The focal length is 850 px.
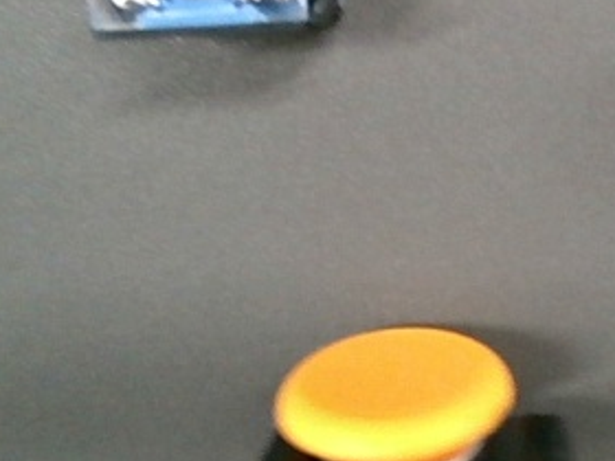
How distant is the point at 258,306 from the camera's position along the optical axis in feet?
0.559

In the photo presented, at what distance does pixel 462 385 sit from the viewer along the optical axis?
140mm

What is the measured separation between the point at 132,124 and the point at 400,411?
7.4cm

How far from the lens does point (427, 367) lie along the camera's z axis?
146 millimetres

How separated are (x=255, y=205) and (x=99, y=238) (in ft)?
0.104

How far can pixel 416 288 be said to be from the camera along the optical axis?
0.533 feet

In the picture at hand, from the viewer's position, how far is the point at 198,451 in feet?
0.594

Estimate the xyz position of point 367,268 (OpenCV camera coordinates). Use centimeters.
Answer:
(1.2, 0.7, 16.4)

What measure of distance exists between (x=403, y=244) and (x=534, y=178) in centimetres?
2.8

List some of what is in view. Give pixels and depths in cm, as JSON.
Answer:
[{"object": "orange-yellow cap", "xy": [398, 398], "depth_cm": 13.9}]

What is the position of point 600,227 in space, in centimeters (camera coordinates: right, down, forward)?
(5.4, 0.0, 15.2)

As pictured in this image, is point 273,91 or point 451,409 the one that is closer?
point 451,409

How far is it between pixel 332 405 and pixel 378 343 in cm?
1.9

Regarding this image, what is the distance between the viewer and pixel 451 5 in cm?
14.8

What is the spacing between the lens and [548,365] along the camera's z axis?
6.33 inches

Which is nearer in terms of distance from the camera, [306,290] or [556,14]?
[556,14]

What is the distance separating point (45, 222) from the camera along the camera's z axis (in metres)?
0.175
